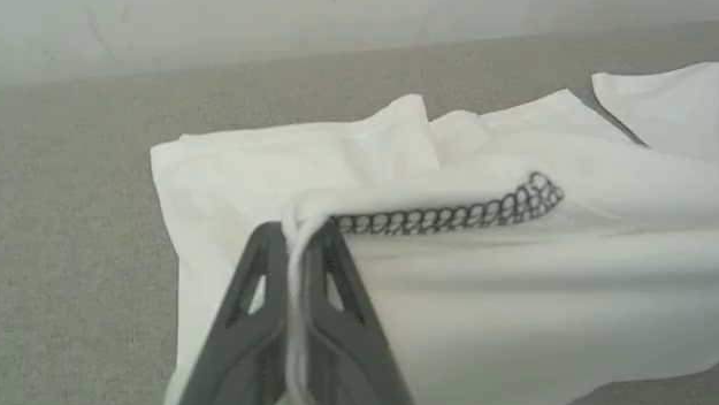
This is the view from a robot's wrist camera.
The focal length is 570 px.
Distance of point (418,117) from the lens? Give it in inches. 16.3 in
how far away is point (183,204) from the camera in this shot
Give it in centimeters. 35.6 cm
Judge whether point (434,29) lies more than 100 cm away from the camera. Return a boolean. false
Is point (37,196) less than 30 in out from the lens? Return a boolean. true
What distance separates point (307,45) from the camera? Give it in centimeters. 66.1 cm
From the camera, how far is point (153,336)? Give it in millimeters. 303 mm
